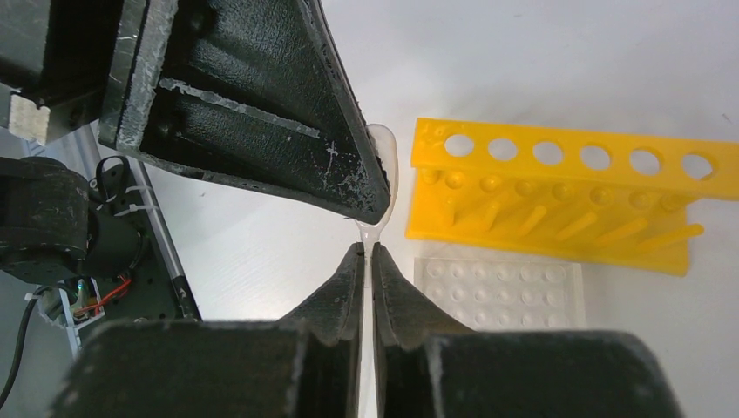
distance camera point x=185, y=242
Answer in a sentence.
The depth is 39.3 cm.

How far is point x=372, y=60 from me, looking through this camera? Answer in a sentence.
It's about 42.5 cm away.

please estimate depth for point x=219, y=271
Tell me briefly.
Close to 37.8 cm.

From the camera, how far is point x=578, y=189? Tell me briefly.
Somewhere near 33.3 cm.

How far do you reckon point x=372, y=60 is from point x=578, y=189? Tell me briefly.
Straight line: 25.5 cm.

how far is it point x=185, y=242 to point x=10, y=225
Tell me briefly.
Estimated: 14.6 cm.

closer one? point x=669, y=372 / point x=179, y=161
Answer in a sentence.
Point x=179, y=161 is closest.

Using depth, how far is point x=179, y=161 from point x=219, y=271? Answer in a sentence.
I'd say 30.3 cm.

